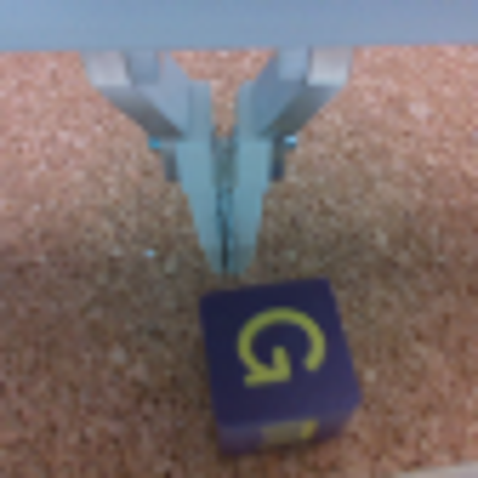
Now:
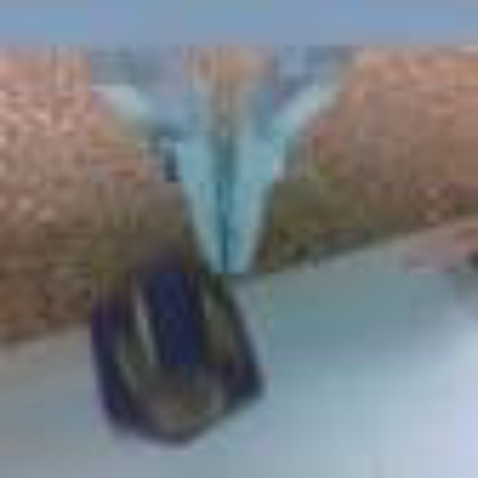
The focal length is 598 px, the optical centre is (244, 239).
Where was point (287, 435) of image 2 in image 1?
out of view
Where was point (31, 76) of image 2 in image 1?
[141, 208]
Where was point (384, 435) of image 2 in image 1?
out of view
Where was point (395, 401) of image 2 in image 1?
out of view
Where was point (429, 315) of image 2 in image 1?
out of view
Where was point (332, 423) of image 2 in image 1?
out of view
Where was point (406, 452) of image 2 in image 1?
out of view
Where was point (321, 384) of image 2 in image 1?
out of view
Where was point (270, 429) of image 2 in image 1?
out of view
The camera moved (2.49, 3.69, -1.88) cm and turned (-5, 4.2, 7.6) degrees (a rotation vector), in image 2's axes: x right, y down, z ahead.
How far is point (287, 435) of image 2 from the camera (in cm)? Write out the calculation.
Same point in image 1: out of view, so can't triangulate
Depth ≈ 27.5 cm
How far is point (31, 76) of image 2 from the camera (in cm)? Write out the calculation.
Same point in image 1: (141, 208)
Lens distortion: small
Corrected for the turn = (141, 208) rotated by (5, -4.2, -7.6) degrees = (88, 172)
Disparity in y = 172 - 76 = 96 px
Pixels from centre = 172 - 239 = -67 px
Depth = (focal length × move down - pixels from centre × move ahead) / disparity = (598 × 3.69 - (-67) × (-1.88)) / 96 = (2206.62 - 125.96) / 96 = 2080.66 / 96 = 21.7 cm
